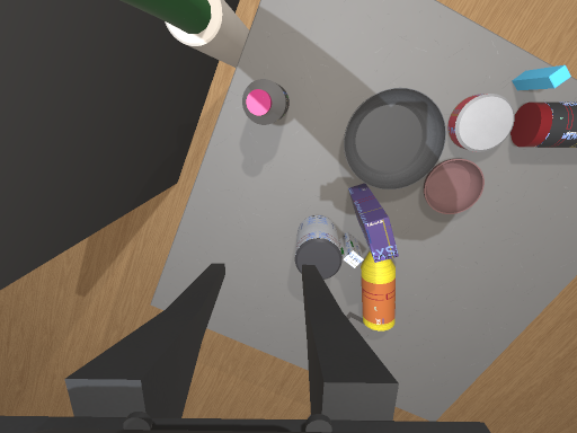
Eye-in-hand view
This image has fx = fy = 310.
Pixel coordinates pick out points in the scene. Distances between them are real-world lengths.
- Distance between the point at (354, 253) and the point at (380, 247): 11.2 centimeters
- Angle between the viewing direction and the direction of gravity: 21 deg
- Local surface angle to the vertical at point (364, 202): 0 deg
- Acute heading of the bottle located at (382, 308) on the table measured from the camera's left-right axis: 84 deg
